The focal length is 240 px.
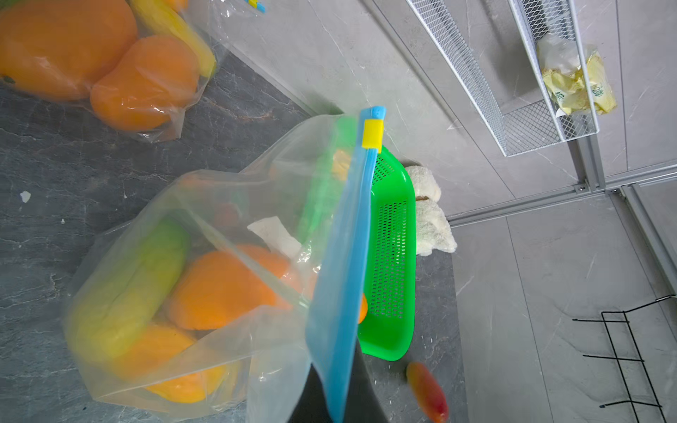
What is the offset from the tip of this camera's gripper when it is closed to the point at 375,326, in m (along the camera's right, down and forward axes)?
(0.067, 0.157, 0.324)

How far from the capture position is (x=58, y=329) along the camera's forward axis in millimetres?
218

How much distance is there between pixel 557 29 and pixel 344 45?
326 mm

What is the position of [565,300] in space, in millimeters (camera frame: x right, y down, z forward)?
(632, 258, 657)

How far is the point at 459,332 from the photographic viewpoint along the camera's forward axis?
741 millimetres

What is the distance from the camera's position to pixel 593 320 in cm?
60.7

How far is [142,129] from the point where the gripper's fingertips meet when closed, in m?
0.290

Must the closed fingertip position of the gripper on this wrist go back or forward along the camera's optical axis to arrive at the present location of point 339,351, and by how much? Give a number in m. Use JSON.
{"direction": "back", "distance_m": 0.024}

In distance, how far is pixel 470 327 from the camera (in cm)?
78.8

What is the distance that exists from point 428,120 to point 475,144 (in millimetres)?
154

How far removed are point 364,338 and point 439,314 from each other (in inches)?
16.57

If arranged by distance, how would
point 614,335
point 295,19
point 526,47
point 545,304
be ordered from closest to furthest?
1. point 526,47
2. point 295,19
3. point 614,335
4. point 545,304

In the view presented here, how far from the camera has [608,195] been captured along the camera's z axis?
2.184 ft

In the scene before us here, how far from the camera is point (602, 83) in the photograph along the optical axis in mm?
324

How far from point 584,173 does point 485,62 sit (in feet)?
1.593

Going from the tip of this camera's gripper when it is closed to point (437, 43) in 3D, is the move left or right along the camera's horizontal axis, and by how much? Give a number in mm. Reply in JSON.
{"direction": "right", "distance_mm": 126}

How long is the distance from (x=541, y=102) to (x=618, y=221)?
18.40 inches

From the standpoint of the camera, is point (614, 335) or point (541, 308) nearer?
point (614, 335)

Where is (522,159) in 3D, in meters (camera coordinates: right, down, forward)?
(0.499, -0.109, 0.640)

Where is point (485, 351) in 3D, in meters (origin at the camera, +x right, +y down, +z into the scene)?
(0.461, 0.437, 0.738)

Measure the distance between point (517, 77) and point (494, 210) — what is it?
0.514 metres

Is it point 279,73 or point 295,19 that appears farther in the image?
point 279,73

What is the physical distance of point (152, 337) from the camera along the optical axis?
204mm

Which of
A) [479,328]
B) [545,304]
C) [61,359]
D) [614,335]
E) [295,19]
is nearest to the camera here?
[61,359]

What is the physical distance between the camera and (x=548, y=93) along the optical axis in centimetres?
35.5

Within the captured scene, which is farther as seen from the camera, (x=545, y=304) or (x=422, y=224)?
(x=545, y=304)

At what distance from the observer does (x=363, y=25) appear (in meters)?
0.404
